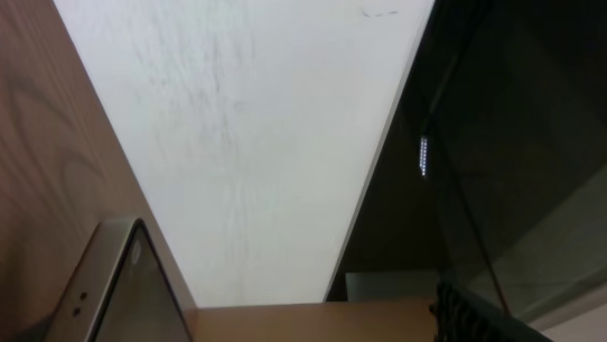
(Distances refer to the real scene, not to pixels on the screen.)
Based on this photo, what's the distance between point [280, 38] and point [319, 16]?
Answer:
roughly 0.046 meters
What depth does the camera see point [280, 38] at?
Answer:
0.377 meters or so.
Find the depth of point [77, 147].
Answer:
Its depth is about 0.379 meters.
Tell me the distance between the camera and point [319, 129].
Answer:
Its depth is about 0.495 meters.
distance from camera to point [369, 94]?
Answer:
Maybe 0.448 meters.
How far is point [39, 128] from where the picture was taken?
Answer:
The camera is 0.313 meters from point [39, 128].
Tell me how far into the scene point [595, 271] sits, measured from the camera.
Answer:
Roughly 1.158 meters from the viewpoint.
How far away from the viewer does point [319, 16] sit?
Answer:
Close to 0.360 meters.
